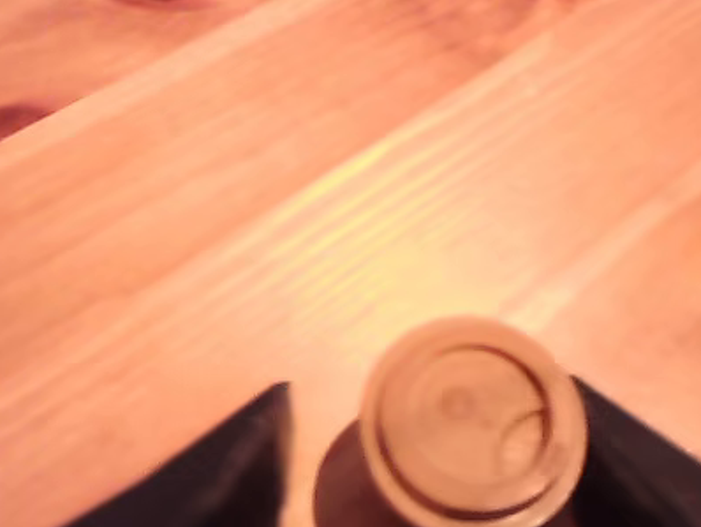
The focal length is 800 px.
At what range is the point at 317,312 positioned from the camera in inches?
5.77

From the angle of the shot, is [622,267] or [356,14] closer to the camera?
[622,267]

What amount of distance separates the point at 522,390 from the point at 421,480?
0.019 meters

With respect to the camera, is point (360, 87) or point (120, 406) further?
point (360, 87)

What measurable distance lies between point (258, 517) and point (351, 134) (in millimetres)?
82

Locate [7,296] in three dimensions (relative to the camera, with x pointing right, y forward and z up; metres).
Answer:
(-0.061, 0.147, -0.006)

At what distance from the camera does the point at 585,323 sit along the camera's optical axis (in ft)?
0.483

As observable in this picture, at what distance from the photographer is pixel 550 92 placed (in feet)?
0.567

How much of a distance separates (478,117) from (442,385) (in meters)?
0.078

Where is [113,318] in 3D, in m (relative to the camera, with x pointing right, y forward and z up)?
(-0.042, 0.145, -0.010)

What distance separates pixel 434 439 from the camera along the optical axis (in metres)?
0.105

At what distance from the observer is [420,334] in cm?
11.3

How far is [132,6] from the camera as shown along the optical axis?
0.181 m

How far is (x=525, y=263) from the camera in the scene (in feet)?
0.501

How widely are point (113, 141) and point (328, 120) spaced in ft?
0.143

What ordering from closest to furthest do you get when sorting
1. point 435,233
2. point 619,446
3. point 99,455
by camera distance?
point 619,446, point 99,455, point 435,233

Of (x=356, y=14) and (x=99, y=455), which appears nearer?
(x=99, y=455)

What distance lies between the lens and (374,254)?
0.153m

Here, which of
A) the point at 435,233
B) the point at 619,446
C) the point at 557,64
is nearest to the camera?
the point at 619,446

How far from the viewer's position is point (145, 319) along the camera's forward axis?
0.145m

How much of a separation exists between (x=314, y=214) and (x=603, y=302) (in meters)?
0.058

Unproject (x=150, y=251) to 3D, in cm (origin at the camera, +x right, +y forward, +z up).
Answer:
(-3.7, 15.2, 0.2)
